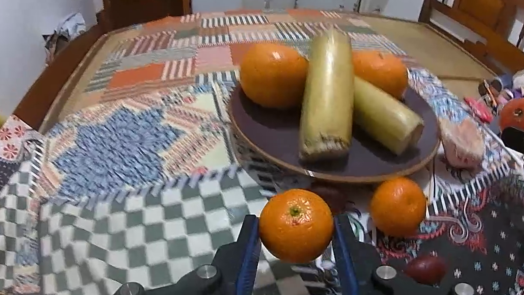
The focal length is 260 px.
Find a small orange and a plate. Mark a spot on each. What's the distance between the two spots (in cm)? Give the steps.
Small orange: pixel (296, 222), depth ~ 10.5 cm
Plate: pixel (270, 131), depth ~ 21.5 cm
Offset in the image plane ~ 5.2 cm
Depth offset = 21.5 - 10.5 = 11.0 cm
Total distance = sqrt(offset in the image plane**2 + depth offset**2) = sqrt(5.2**2 + 11.0**2) = 12.2 cm
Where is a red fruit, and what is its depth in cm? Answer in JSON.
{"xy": [429, 269], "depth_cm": 13.2}
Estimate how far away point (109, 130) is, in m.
0.220
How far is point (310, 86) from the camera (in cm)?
18.8
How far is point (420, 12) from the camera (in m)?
1.495
